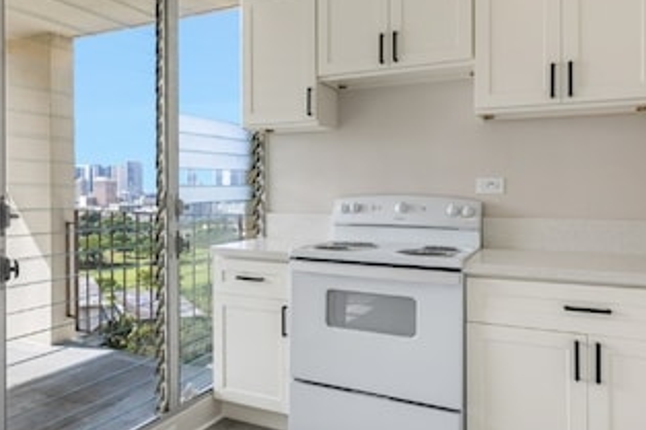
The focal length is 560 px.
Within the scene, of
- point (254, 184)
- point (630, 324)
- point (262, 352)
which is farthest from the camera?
point (254, 184)

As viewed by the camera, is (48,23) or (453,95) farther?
(453,95)

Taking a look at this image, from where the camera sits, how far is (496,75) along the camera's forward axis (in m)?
2.69

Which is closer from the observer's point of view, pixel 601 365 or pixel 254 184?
pixel 601 365

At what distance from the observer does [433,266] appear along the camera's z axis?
245 centimetres

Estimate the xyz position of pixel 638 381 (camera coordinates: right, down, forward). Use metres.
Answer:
(1.11, 0.60, 2.30)

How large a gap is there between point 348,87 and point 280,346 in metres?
1.48

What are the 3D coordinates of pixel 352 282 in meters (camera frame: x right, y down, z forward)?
(0.11, 0.30, 2.59)

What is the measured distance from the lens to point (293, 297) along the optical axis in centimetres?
270

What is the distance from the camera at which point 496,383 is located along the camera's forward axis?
2475mm

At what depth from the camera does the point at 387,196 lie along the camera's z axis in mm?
3174

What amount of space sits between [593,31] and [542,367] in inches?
54.8

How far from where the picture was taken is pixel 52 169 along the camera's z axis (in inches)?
110

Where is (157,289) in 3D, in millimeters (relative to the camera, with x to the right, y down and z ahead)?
(-833, 366, 2713)

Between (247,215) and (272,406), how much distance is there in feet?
3.88

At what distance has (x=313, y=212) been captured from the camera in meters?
3.38

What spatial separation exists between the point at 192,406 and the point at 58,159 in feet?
4.73

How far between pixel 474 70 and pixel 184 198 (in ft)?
5.00

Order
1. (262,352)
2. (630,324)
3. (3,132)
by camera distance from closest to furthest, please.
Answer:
(3,132) < (630,324) < (262,352)

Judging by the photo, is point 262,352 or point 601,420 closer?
point 601,420

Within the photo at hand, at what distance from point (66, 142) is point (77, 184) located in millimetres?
305

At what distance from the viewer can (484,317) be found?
8.13 ft

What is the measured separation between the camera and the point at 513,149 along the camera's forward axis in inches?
118
